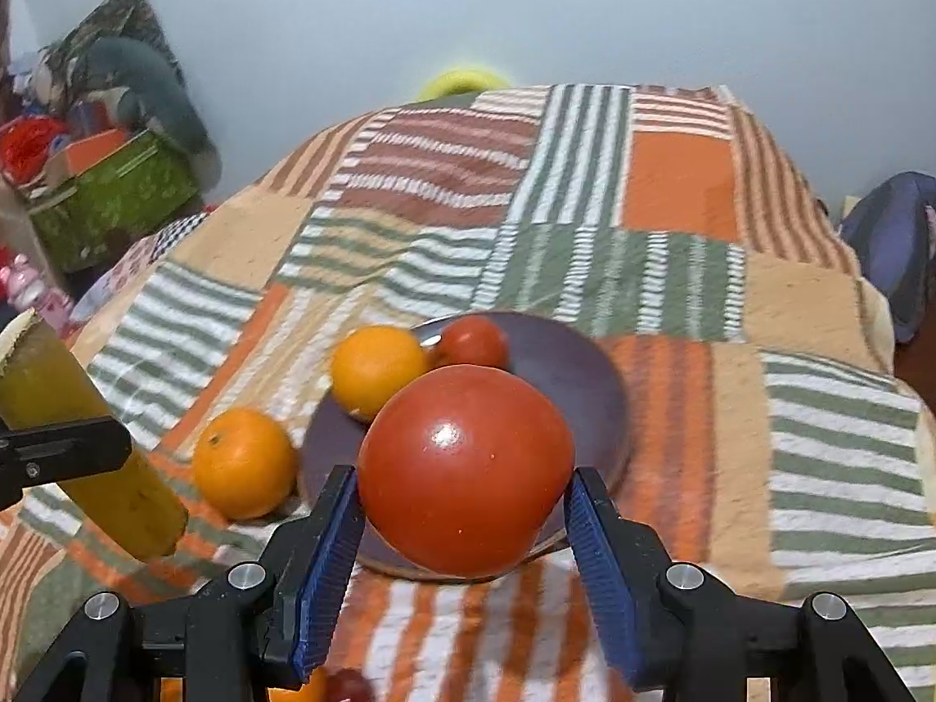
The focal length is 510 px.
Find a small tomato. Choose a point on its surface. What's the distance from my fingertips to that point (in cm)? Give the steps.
Where the fingertips would meet: pixel (465, 497), depth ≈ 12.9 cm
Small tomato: pixel (472, 344), depth ≈ 29.4 cm
Forward = object depth − fingertip depth = 29.4 − 12.9 = 16.5 cm
Right of the fingertips ≈ 0.5 cm
Down from the fingertips ≈ -4.5 cm
Total distance = √(forward² + right² + down²) = √(16.5² + 0.5² + (-4.5)²) = 17.1 cm
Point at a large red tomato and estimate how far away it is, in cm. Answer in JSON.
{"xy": [468, 466], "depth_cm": 9.8}
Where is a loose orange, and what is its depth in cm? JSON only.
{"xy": [245, 462], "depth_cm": 25.2}
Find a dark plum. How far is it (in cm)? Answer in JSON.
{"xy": [351, 699], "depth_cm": 17.2}
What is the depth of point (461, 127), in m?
0.532
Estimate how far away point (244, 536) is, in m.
0.261
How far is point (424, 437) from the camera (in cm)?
10.2
